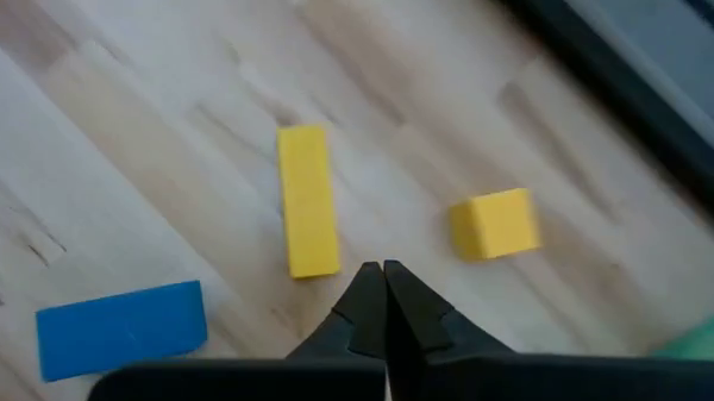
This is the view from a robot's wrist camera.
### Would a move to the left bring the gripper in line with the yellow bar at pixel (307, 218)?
yes

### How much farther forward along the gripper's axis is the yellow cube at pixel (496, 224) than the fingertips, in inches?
2.9 in

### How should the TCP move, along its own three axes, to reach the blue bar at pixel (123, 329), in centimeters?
left 10.1 cm / down 4.6 cm / forward 3.7 cm

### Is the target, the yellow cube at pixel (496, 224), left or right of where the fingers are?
right

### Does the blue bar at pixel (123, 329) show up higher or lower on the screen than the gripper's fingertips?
lower

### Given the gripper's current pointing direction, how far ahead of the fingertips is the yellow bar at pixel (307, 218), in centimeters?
8.2 cm

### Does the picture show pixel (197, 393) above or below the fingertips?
below

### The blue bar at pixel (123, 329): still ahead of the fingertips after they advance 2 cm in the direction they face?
yes

